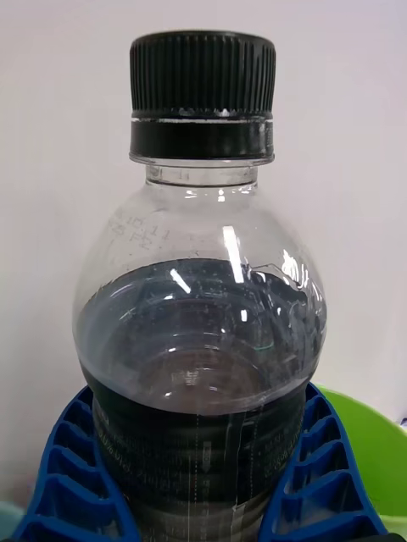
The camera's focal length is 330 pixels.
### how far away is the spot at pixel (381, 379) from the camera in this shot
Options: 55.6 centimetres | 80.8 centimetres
55.6 centimetres

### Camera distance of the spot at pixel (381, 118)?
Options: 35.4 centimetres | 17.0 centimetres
35.4 centimetres

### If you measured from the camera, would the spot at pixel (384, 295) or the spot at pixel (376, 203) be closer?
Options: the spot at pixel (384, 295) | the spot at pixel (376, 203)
the spot at pixel (376, 203)

